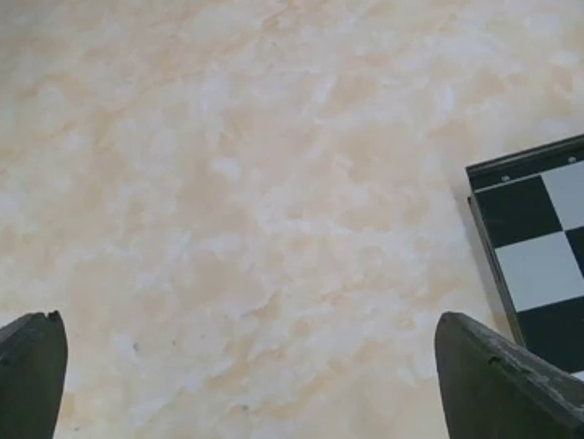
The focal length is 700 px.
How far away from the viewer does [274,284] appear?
432 millimetres

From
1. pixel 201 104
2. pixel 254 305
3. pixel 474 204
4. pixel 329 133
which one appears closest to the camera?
pixel 474 204

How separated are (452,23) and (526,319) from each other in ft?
0.76

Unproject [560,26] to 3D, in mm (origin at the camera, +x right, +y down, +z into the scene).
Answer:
(175, -126, 466)

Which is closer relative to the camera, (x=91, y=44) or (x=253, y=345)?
(x=253, y=345)

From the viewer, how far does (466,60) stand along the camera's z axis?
0.47 m

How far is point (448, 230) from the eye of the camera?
42.0 centimetres

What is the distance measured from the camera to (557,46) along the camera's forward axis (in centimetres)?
46.0

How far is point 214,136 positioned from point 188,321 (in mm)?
136

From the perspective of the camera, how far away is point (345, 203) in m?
0.45

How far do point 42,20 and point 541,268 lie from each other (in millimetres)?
463

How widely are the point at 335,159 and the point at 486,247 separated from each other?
4.77 inches

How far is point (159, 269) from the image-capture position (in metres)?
0.46

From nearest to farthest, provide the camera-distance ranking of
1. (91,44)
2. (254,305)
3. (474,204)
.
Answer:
(474,204) < (254,305) < (91,44)

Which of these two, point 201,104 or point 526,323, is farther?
point 201,104

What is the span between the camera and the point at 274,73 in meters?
0.51

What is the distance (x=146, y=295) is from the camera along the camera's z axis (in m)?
0.45

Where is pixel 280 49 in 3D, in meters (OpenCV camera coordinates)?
(-0.009, -0.125, 0.517)

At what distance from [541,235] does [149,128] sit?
0.939 ft

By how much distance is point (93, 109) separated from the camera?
53.6cm

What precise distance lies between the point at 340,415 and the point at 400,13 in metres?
0.28

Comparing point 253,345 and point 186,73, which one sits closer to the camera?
point 253,345

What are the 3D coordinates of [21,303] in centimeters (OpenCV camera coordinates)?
(-18.6, 5.8, 47.1)
